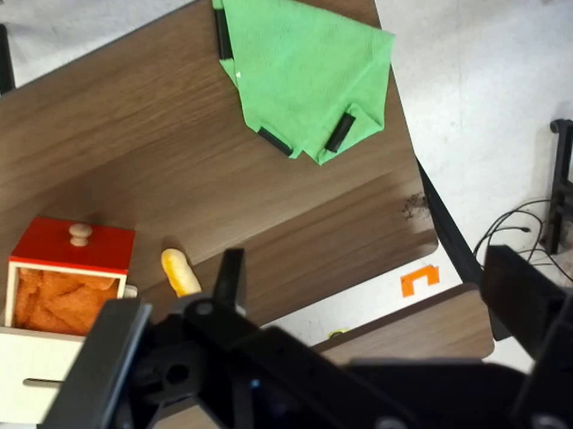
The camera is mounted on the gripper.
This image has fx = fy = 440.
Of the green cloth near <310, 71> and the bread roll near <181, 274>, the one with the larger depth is the bread roll.
